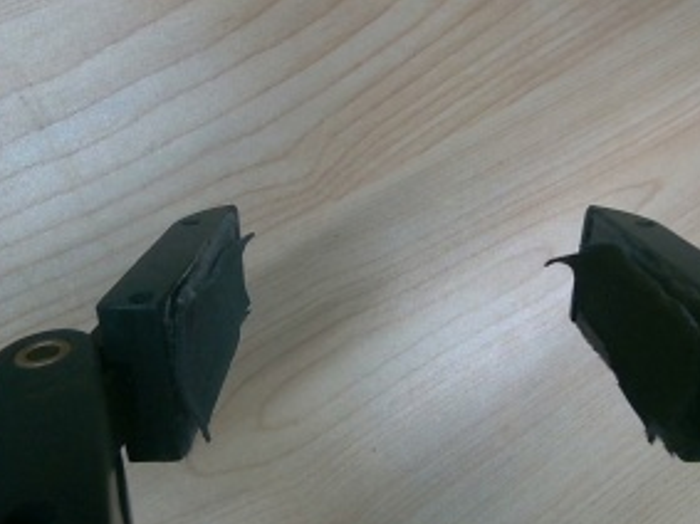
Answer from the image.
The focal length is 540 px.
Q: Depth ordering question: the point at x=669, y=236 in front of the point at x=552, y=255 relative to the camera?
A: yes
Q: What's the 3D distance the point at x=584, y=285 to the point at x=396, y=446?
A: 78 mm
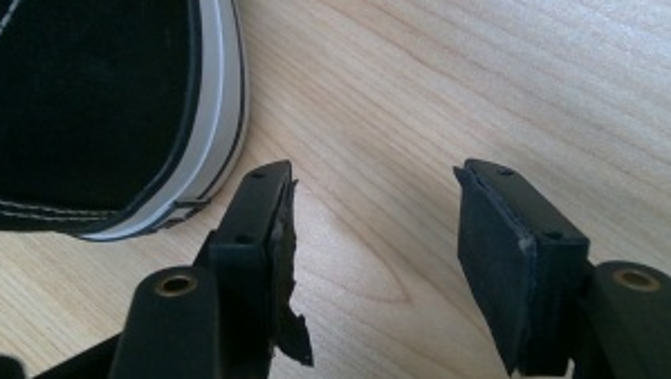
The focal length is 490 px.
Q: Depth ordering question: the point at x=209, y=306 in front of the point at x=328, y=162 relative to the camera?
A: yes
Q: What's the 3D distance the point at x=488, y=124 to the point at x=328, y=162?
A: 43 mm
